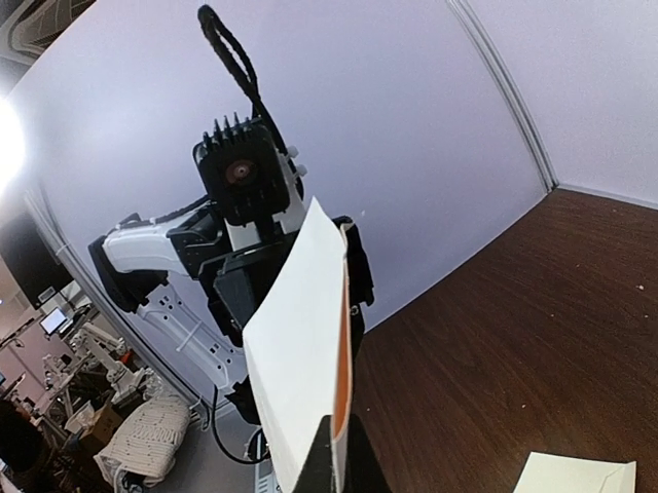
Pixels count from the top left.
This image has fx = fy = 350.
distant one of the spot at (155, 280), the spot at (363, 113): The spot at (363, 113).
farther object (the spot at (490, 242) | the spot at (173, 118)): The spot at (490, 242).
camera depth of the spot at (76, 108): 55 centimetres.
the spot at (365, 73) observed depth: 63 centimetres.
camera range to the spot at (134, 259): 38 centimetres.
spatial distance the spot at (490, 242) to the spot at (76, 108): 93 centimetres.
